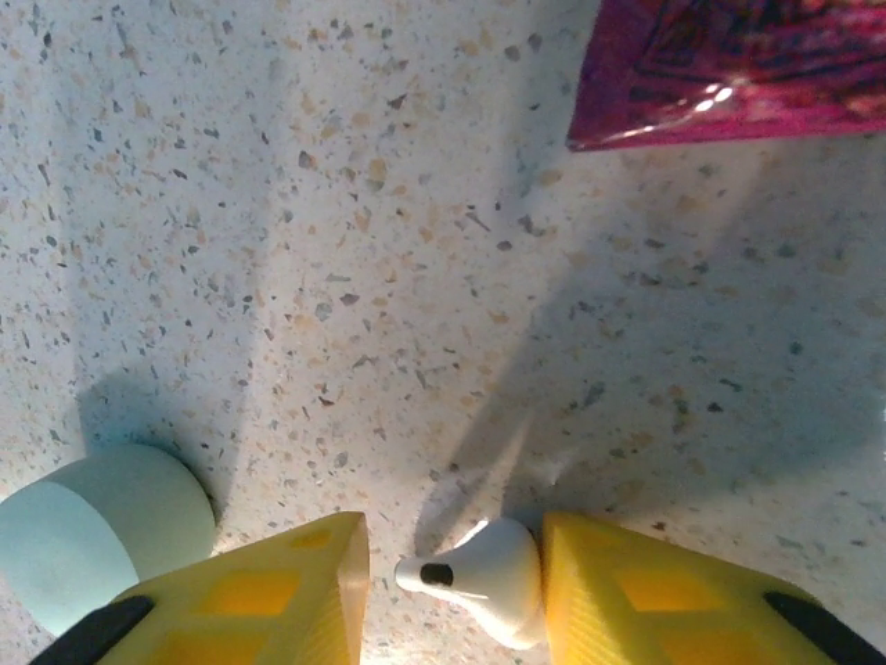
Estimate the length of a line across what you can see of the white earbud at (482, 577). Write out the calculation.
Real span ≈ 1.6 cm
Endpoints: (465, 609), (514, 521)
Span in the image = √((514 - 465)² + (609 - 521)²) = 101 px
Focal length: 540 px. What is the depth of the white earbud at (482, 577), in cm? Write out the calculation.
Depth = focal length · real span / span in the image = 540 · 1.6 / 101 = 8.6 cm
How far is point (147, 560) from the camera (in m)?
0.111
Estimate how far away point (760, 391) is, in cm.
7.3
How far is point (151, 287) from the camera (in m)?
0.117
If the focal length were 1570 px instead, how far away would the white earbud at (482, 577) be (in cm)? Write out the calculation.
Depth = focal length · real span / span in the image = 1570 · 1.6 / 101 = 24.9 cm
